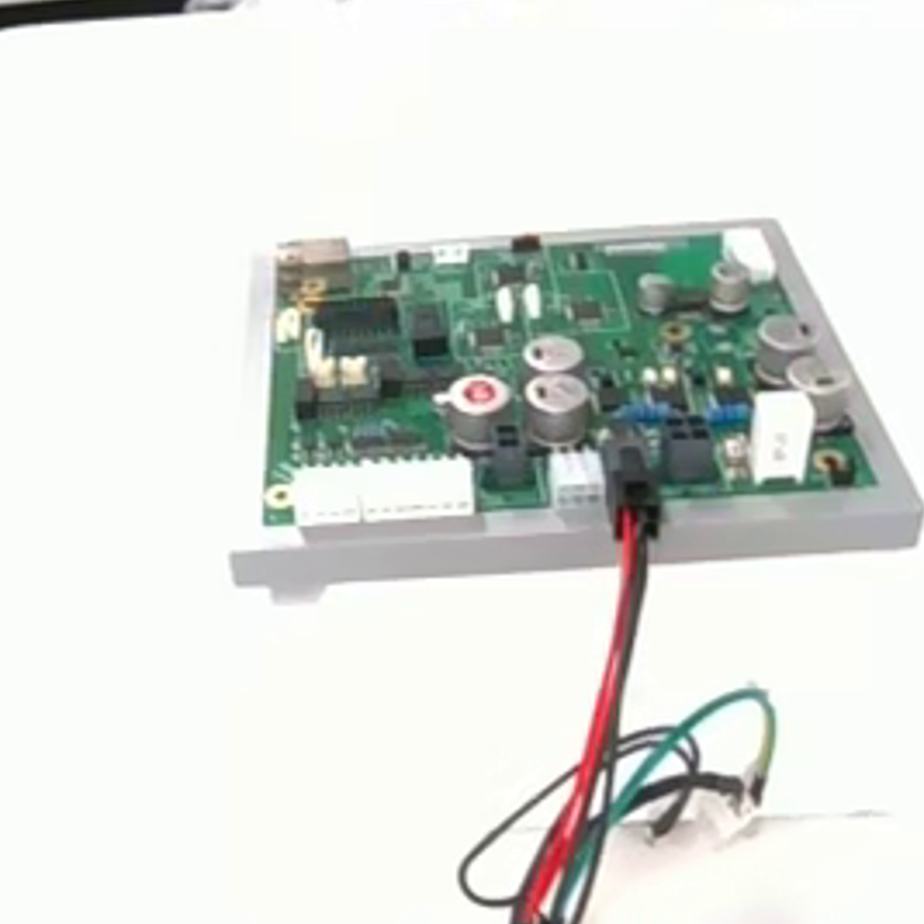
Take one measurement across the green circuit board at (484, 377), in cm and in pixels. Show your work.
Actual size ~ 15.8 cm
Edges: (271, 384), (755, 370)
Size in pixels = sqrt((755 - 271)**2 + (384 - 370)**2) = 484 px
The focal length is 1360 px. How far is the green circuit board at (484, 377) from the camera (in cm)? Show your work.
Depth = focal length * actual size / size in pixels = 1360 * 15.8 / 484 = 44.4 cm
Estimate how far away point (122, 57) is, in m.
1.04
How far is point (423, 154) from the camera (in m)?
0.88
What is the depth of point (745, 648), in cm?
54.6
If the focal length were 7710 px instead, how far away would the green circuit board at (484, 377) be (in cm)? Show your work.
Depth = focal length * actual size / size in pixels = 7710 * 15.8 / 484 = 251.7 cm
